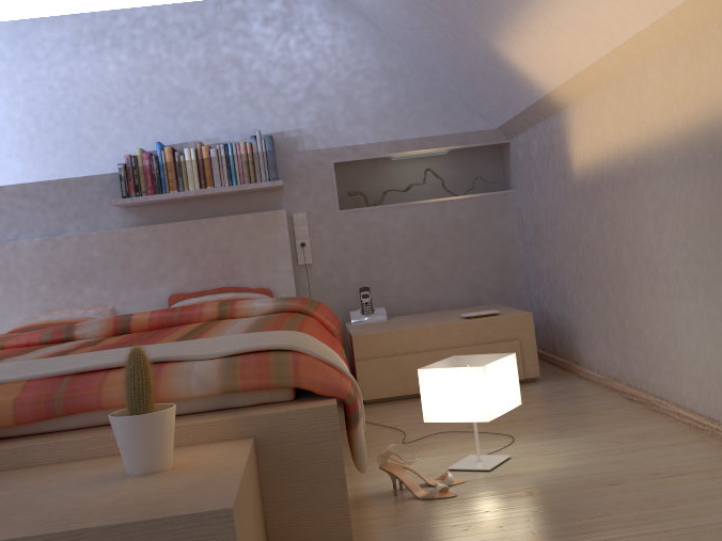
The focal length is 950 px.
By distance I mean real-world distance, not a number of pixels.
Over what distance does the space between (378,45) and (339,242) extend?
114 centimetres

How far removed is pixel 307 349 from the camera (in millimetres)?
2503

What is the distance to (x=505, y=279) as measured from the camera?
17.7 ft

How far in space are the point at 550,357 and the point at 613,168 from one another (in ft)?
5.15

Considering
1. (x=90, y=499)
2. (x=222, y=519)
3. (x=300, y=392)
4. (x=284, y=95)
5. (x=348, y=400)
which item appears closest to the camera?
(x=222, y=519)

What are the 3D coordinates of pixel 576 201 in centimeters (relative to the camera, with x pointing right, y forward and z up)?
(96, 422, 31)

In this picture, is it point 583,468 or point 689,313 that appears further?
point 689,313

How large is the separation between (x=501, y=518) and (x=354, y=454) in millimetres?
412

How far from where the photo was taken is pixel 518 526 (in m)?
2.33

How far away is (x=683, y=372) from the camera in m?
3.21

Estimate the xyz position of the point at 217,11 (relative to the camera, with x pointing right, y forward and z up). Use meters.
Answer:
(-0.80, 5.27, 1.45)

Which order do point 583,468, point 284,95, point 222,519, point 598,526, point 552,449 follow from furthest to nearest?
point 284,95 → point 552,449 → point 583,468 → point 598,526 → point 222,519

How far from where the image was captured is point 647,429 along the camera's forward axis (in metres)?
3.20

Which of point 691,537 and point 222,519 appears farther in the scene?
point 691,537

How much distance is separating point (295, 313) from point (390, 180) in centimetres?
167

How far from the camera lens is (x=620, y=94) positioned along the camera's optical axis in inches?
137

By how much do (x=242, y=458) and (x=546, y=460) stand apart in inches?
48.4

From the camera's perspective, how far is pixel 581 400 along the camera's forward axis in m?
3.86

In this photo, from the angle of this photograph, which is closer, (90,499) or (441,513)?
(90,499)

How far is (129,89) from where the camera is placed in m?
5.26

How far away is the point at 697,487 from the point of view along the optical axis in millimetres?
2467

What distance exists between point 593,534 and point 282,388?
0.84m

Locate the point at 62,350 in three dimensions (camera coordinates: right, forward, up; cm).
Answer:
(-109, 347, -29)
